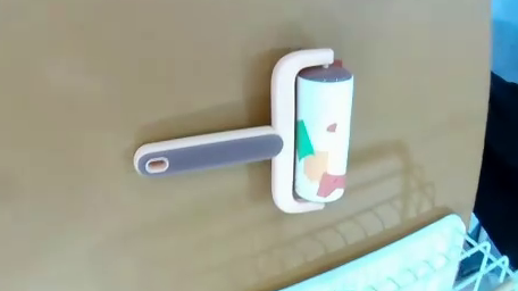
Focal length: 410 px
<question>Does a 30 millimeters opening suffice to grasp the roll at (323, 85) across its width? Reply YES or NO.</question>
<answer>NO</answer>
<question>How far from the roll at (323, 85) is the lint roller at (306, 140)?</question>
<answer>about 46 millimeters</answer>
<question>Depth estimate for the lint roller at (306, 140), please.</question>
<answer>about 305 millimeters</answer>
